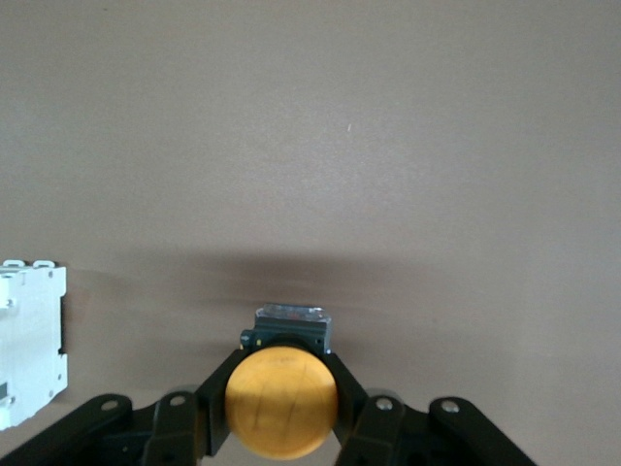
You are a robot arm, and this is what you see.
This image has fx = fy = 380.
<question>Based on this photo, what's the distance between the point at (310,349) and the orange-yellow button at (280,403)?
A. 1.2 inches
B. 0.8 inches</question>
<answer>A.</answer>
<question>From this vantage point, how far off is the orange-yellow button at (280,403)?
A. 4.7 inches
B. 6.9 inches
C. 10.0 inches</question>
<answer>A.</answer>
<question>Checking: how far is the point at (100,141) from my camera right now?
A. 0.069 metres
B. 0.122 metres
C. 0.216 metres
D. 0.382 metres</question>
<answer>C.</answer>
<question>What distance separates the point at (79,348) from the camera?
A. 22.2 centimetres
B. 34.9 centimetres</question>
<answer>A.</answer>
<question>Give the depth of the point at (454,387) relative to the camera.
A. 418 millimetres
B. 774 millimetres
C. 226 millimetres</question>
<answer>C.</answer>
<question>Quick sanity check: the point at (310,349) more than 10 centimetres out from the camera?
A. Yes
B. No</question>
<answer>A.</answer>
